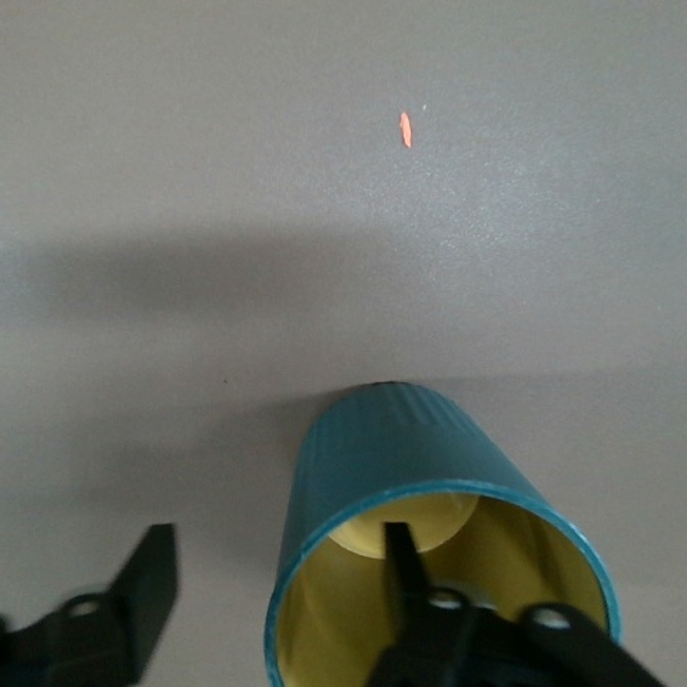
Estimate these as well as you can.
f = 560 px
The up/down offset of the teal cup seen at (407, 442) from the tool axis, in the gripper frame, is 0.04 m up.
The estimated depth of the teal cup seen at (407, 442) from the camera is 0.15 m.
Relative to my fingers, the teal cup seen at (407, 442) is on my right.
